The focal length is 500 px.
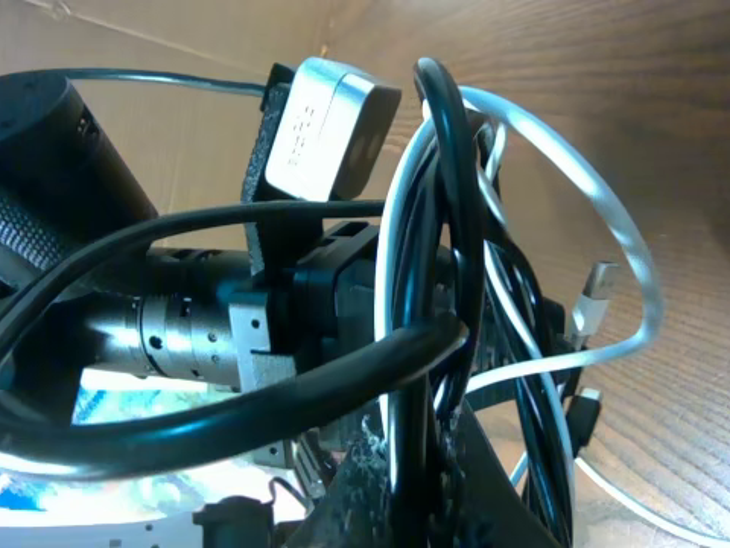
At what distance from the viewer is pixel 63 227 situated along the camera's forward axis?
0.528ft

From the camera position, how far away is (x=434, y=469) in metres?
0.074

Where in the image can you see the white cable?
(616, 227)

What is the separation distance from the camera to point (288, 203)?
15.5 cm

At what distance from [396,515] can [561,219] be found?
0.283 meters

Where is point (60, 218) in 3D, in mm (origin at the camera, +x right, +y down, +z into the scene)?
(-94, -17, 160)

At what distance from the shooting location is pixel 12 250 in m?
0.160

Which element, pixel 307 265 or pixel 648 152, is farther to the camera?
pixel 648 152

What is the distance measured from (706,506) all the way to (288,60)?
96.0 centimetres

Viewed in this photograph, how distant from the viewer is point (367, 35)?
0.750 metres

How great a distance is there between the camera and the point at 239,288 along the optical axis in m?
0.172

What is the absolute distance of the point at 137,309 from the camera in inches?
7.59

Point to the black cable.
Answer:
(429, 198)

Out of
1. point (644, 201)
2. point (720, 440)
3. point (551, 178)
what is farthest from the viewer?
point (551, 178)

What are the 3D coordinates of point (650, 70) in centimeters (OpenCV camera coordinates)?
(16.2, -11.5, 26.5)

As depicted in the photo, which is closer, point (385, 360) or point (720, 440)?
point (385, 360)

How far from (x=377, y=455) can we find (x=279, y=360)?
88 mm

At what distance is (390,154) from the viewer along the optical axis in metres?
0.593

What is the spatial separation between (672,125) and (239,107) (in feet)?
2.694
